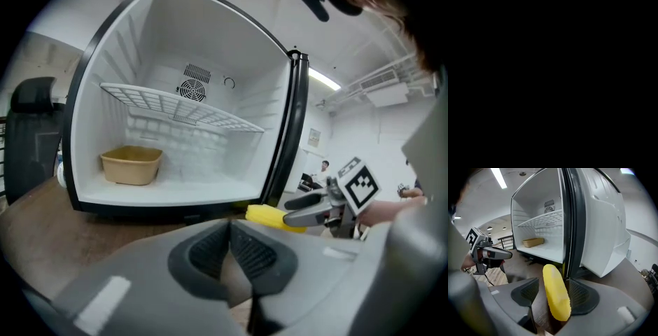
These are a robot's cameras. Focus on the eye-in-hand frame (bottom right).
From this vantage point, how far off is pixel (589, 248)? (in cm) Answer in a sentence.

The estimated depth of pixel (589, 248) from the camera is 7.7 centimeters.

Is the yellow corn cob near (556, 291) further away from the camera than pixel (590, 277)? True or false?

false

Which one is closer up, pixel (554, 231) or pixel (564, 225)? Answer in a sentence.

When pixel (554, 231) and pixel (564, 225) are compared by distance to the camera, the closer is pixel (564, 225).

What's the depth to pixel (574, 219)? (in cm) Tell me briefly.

The distance between the lens and pixel (574, 219) is 6.9 centimeters.

